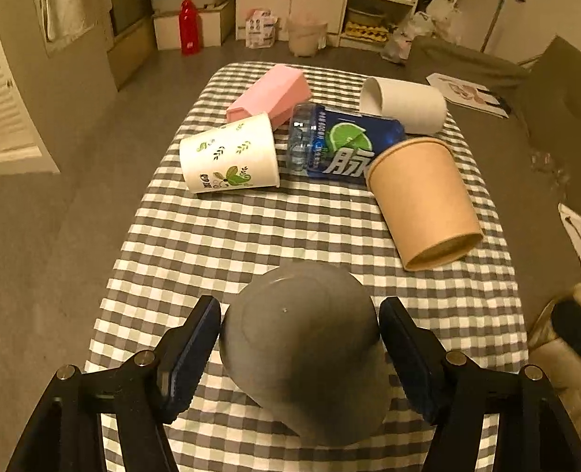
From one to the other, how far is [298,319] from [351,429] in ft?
0.23

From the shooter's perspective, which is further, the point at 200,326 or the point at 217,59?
the point at 217,59

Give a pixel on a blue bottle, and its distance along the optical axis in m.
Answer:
[343,144], 0.244 m

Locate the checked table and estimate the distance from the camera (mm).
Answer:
[239, 234], 249 mm

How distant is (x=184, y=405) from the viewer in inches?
2.76

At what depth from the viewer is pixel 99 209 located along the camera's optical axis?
0.86m

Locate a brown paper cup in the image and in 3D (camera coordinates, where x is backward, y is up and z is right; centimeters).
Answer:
[423,202], at (-19.9, 2.5, 9.9)

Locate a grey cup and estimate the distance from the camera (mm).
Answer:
(304, 352), 93 mm

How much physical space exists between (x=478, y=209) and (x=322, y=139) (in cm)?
20.3

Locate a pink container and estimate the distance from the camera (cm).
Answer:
(272, 98), 28.3 cm

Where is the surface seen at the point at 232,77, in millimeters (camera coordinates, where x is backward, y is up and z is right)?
(-395, 244, -91)

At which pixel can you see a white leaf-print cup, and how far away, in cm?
[230,159], 22.8 cm

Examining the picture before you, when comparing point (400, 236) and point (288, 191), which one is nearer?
point (400, 236)

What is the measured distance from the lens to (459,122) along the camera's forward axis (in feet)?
2.49

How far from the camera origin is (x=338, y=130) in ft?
0.80

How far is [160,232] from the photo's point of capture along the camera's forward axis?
0.797 ft

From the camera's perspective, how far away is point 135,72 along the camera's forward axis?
4.535 ft

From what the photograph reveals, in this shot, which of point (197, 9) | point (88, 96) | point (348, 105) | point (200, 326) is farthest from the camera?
point (197, 9)

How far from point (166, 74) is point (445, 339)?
175.6cm

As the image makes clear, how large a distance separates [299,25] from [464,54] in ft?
3.18

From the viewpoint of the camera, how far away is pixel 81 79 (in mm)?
904

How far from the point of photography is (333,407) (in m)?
0.10

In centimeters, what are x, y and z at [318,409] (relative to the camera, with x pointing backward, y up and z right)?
(-9.9, -6.8, 1.0)
